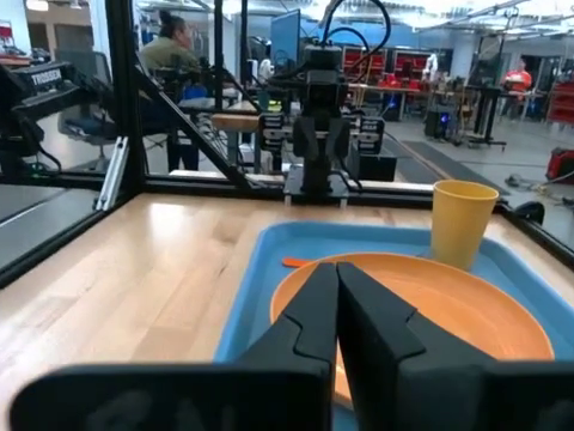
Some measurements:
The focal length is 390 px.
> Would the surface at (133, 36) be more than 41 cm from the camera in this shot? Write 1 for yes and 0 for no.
1
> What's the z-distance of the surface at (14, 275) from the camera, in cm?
Close to 47.1 cm.
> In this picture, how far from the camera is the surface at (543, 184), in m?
Approximately 3.836 m.
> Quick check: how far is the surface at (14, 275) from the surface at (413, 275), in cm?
About 47.6 cm, straight-line.
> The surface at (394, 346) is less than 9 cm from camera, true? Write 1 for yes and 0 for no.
1
